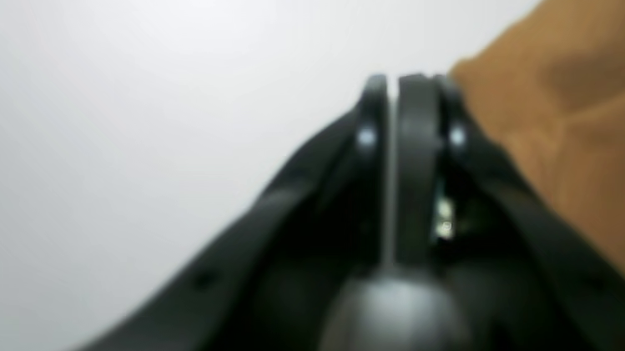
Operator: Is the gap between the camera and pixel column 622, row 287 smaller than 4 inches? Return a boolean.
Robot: true
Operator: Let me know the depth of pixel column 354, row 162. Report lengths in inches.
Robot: 3.7 inches
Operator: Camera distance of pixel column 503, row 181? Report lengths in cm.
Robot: 7.9 centimeters
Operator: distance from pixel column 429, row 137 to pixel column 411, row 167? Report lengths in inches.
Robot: 0.3 inches
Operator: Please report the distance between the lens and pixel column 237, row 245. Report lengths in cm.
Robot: 7.2 centimeters
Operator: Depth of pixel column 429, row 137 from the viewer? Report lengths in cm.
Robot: 9.3 centimeters
